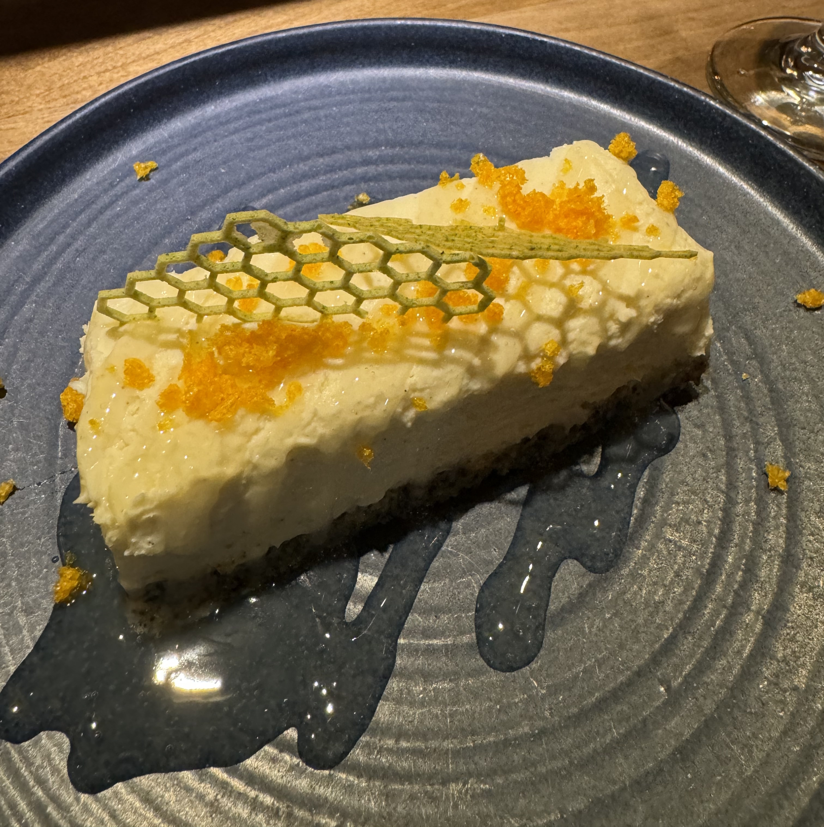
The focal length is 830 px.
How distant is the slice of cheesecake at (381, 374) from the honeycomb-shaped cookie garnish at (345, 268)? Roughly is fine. 0.02 metres
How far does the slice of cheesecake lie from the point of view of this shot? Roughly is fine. 0.14 metres
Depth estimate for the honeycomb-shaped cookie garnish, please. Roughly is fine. 0.13 metres
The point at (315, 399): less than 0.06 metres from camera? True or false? false
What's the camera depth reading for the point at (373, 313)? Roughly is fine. 0.14 metres
